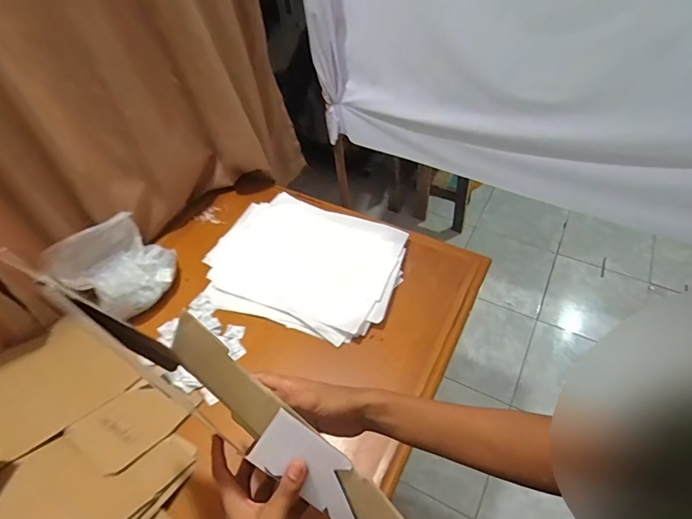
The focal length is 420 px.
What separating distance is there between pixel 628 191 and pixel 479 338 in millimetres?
814

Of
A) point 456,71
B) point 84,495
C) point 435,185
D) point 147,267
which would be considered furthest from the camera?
point 435,185

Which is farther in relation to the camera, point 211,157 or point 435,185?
point 435,185

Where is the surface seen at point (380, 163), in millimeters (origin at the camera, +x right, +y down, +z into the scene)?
(184, -494, 2160)

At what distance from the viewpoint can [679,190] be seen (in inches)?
38.84

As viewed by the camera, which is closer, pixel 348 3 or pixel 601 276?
pixel 348 3

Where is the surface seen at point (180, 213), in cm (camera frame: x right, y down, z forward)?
(-43.2, -12.0, 115.9)

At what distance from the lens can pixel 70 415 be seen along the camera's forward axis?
2.615 ft

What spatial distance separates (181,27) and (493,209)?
62.92 inches

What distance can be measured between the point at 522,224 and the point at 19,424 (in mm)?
1933

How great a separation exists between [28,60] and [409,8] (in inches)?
32.59

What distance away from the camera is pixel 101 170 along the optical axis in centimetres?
93.4

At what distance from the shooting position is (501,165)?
1.19m

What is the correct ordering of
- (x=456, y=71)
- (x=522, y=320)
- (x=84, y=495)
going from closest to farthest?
(x=84, y=495) < (x=456, y=71) < (x=522, y=320)

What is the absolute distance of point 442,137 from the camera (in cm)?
120.2

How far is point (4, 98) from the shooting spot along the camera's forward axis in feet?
2.32

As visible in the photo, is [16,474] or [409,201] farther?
[409,201]

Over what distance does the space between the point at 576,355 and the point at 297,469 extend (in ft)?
5.25

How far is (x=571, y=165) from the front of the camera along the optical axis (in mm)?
1088

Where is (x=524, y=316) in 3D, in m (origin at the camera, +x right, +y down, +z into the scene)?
(0.758, 0.241, 1.722)

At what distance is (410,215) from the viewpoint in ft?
7.14

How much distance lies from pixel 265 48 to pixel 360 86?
29.7cm

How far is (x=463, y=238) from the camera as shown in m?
2.15
